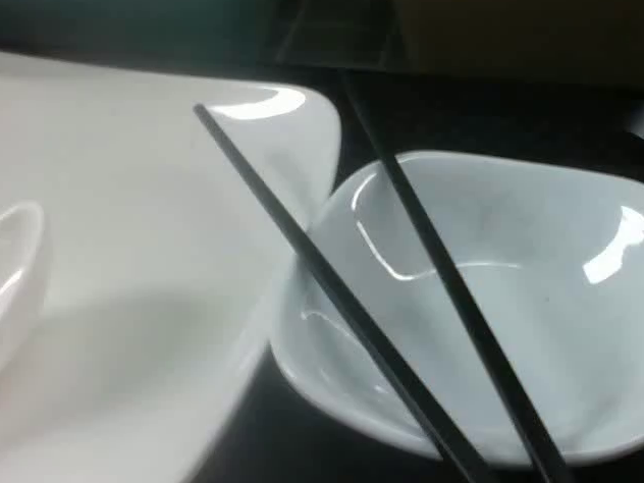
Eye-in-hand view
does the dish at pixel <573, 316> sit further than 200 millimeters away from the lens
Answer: yep
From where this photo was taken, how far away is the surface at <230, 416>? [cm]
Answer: 26.0
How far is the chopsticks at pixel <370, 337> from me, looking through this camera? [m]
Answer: 0.271
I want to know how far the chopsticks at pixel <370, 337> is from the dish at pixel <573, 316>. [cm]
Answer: 6.8
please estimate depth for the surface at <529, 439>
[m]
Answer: 0.234
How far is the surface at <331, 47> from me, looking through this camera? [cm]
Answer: 44.8
